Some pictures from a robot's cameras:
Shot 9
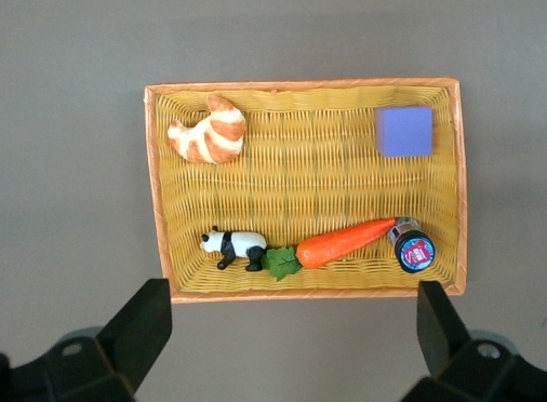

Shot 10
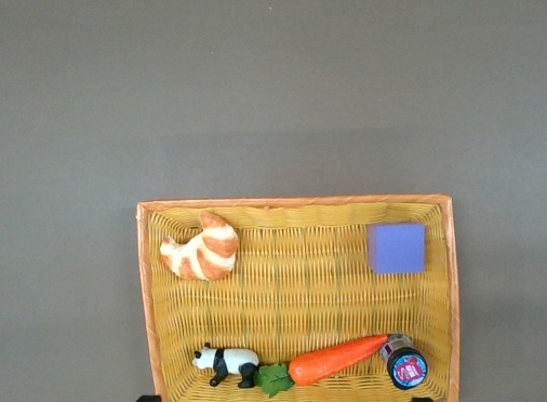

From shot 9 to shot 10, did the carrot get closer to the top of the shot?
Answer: No.
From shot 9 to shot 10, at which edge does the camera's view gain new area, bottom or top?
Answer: Top.
